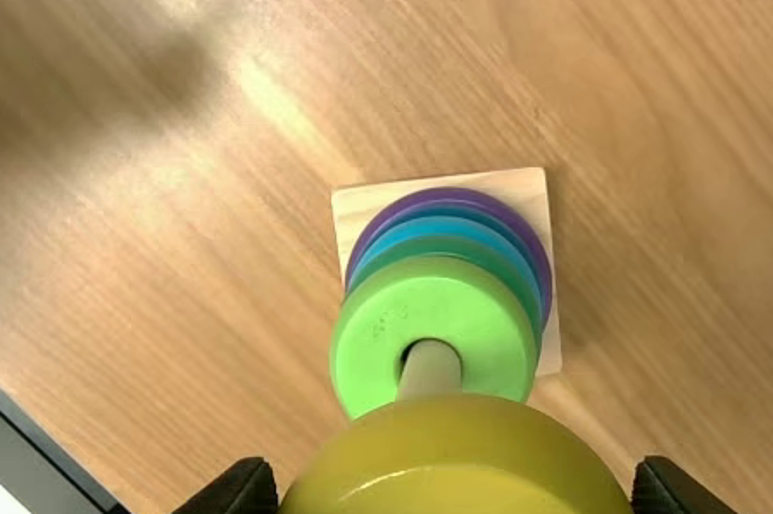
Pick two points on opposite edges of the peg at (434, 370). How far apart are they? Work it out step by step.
Real span ≈ 1.4 cm
Edges: (402, 370), (461, 370)
Span in the image = 461 - 402 = 59 px
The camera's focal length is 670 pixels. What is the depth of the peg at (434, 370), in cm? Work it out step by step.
Depth = focal length * real span / span in the image = 670 * 1.4 / 59 = 15.9 cm
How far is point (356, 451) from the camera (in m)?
0.080
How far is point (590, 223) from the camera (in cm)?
27.9
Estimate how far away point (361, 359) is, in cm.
16.6
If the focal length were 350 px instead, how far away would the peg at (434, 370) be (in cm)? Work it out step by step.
Depth = focal length * real span / span in the image = 350 * 1.4 / 59 = 8.3 cm
